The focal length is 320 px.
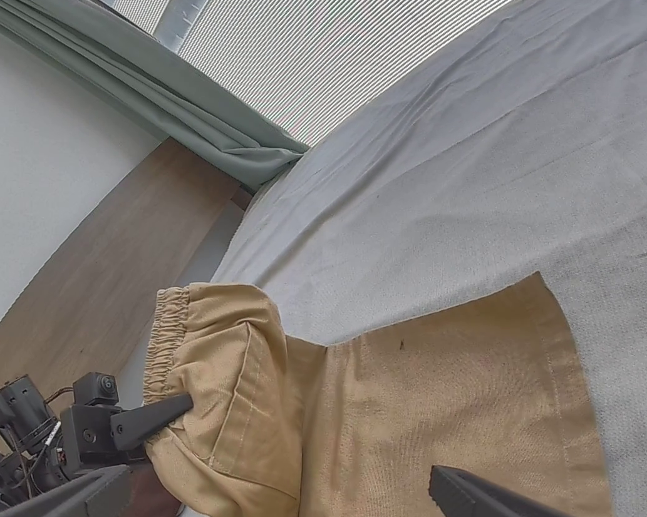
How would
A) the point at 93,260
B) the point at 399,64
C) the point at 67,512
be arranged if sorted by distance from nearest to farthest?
the point at 67,512, the point at 93,260, the point at 399,64

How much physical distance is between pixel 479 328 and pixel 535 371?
0.054 metres

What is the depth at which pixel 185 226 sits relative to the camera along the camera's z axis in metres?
1.180

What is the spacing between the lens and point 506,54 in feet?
1.767

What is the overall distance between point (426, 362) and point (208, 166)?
1.360 metres

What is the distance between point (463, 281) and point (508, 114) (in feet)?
0.920

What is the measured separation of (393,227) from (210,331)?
0.294m

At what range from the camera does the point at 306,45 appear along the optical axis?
1.064 meters

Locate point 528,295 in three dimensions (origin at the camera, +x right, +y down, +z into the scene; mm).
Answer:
(142, 21, 206)

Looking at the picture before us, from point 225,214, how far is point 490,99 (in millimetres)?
1096

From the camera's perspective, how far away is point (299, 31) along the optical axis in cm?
103.4

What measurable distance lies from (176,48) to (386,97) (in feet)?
2.737

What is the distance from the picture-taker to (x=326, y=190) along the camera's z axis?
0.764 metres

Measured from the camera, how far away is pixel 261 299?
27.1cm

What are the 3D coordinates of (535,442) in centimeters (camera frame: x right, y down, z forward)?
(13.4, 10.6, 16.2)

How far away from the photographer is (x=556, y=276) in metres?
0.223

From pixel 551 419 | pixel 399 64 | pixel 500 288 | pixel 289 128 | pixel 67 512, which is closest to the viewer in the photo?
pixel 67 512

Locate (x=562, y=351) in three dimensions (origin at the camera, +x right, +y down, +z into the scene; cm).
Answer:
(15.4, 5.3, 17.8)

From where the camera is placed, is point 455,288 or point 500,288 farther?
point 455,288

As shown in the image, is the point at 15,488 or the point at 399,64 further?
the point at 399,64

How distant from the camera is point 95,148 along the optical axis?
1073 millimetres

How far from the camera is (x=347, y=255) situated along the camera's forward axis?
1.605ft
